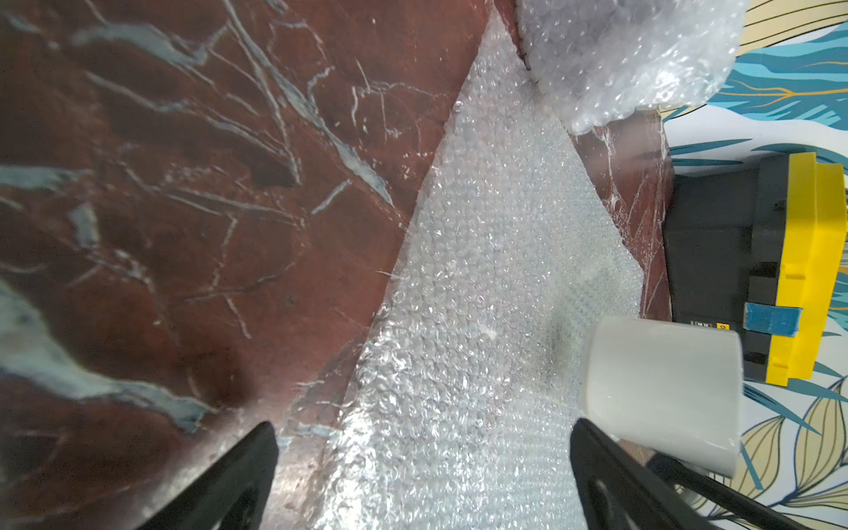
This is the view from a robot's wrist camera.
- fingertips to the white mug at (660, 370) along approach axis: 7.5 centimetres
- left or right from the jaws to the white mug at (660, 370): right
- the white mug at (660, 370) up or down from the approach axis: down
